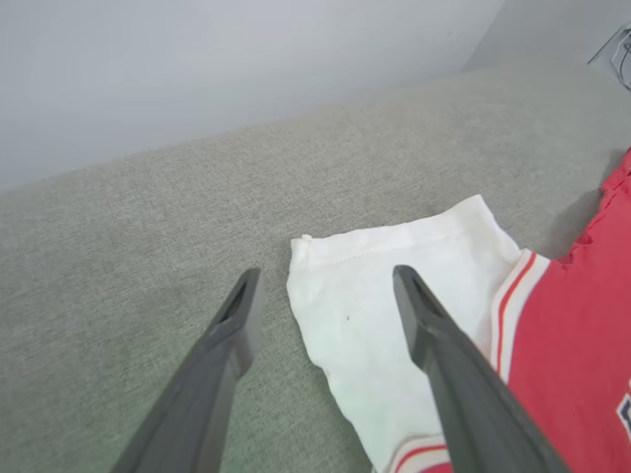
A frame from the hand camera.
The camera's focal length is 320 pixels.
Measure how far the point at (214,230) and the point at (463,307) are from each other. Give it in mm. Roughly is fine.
Just about 181 millimetres.
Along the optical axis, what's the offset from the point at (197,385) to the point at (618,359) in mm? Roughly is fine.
Approximately 148 millimetres.
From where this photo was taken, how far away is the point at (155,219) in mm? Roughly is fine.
231 millimetres, roughly.
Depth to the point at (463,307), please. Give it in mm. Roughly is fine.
Looks like 221 millimetres.
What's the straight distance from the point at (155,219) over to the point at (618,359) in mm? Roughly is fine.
That's roughly 343 millimetres.
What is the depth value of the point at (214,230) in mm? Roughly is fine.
Somewhere near 231 millimetres.
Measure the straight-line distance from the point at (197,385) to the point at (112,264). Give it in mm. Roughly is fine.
I get 176 millimetres.
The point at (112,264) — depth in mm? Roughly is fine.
I'd estimate 209 millimetres.
